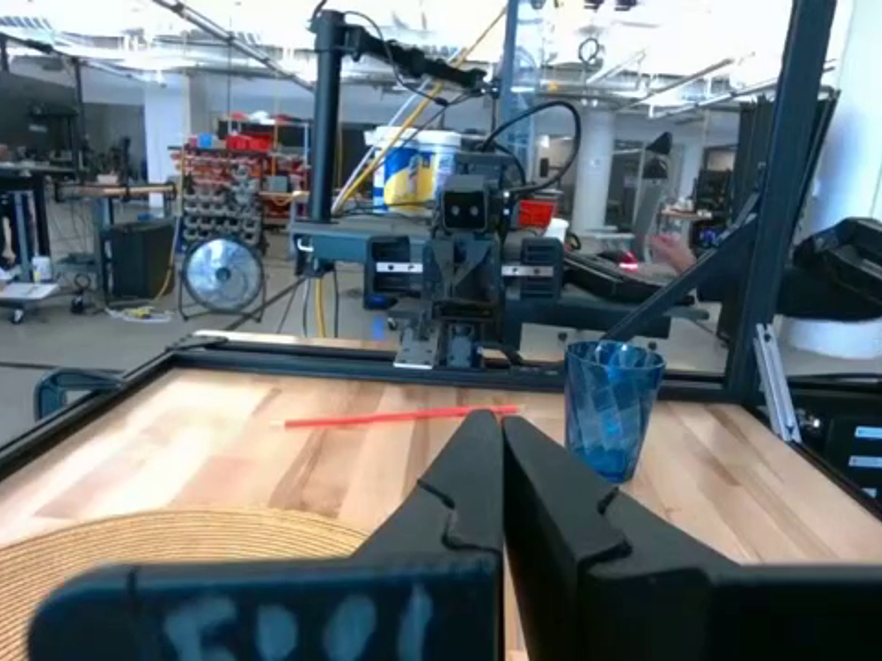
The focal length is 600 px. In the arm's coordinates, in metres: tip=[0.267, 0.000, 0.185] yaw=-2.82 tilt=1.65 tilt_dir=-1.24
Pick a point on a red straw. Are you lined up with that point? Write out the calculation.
Red straw: at (395, 415)
Spot straight below the gripper: below the image
Error right in the image ≈ -0.050 m
Error up in the image ≈ 0.360 m
Image right, in the arm's axes = (cos(yaw), sin(yaw)) = (cos(-2.82), sin(-2.82)) = (-0.949, -0.316)
Image up, in the arm's axes = (-sin(yaw), cos(yaw)) = (0.316, -0.949)
Move = error right × image right + error up × image up = -0.050 × (-0.949, -0.316) + 0.360 × (0.316, -0.949) = (0.161, -0.326) m
New position = tip + move = (0.267, 0.000) + (0.161, -0.326) = (0.428, -0.326) m
Length of the move = √(0.161² + (-0.326)²) = 0.364 m
Lined up (within 0.02 m)? 0.364 ≥ 0.02, so no
